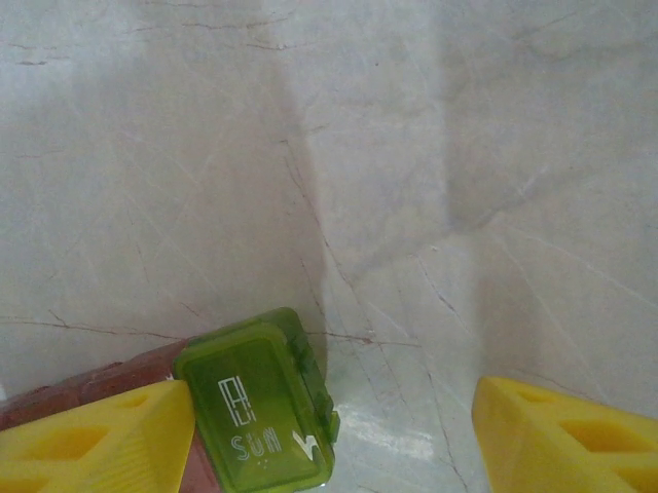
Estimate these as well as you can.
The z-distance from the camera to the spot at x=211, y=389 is 3.7 inches.
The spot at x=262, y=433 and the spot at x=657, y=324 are 3.8 inches apart.
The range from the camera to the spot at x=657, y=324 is 3.8 inches.
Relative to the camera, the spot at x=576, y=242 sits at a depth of 3.8 inches.
